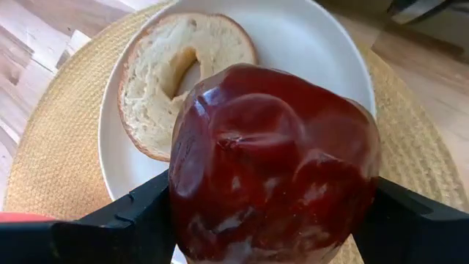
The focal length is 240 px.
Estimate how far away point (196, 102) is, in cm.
7.5
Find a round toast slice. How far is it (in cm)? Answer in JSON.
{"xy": [172, 81], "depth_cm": 16.6}
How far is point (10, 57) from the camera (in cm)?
27.0
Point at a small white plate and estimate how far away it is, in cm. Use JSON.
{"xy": [308, 37], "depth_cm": 14.9}
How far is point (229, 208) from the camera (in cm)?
6.4
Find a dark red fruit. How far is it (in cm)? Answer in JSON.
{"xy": [272, 165], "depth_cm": 6.2}
